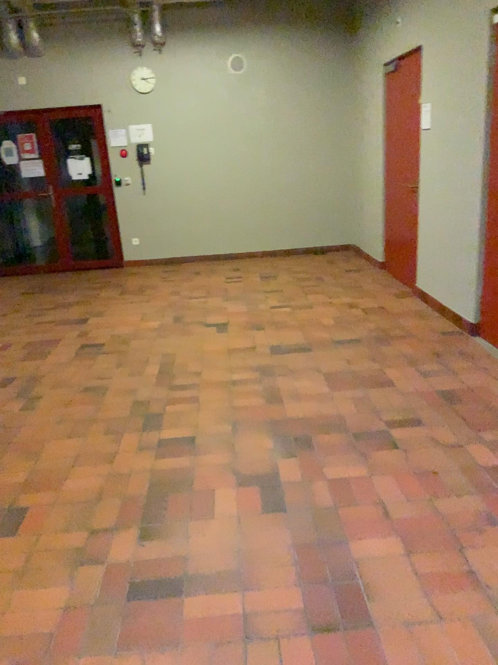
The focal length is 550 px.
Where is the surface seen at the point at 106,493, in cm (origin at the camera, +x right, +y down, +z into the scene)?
(-64, 76, 250)

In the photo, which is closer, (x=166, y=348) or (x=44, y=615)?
(x=44, y=615)

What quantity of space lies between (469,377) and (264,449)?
1.50 metres

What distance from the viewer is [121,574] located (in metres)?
2.02

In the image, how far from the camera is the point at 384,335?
4.28 m

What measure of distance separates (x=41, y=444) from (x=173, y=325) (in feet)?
6.66

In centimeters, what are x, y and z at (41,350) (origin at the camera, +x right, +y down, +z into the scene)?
(-165, 20, 443)

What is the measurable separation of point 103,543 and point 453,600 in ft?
4.26

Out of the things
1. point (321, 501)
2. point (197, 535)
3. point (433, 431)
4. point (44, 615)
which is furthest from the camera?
point (433, 431)

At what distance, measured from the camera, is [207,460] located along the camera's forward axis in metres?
2.73

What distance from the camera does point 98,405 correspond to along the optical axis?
3.39 meters

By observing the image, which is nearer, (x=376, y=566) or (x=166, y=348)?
(x=376, y=566)

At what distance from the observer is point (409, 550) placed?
2027 mm

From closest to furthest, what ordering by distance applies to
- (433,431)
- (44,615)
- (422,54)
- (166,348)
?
(44,615), (433,431), (166,348), (422,54)

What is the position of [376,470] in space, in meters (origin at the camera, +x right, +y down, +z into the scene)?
(0.59, 0.66, 2.54)

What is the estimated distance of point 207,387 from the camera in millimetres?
3555

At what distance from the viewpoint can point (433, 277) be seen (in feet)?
15.7

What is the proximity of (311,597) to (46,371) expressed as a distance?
9.07ft

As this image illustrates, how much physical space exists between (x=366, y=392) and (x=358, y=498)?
107 cm

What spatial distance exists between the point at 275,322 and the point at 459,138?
79.1 inches

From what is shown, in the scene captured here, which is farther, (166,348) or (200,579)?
(166,348)

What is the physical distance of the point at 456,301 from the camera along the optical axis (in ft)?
14.2

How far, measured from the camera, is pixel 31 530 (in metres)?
2.30
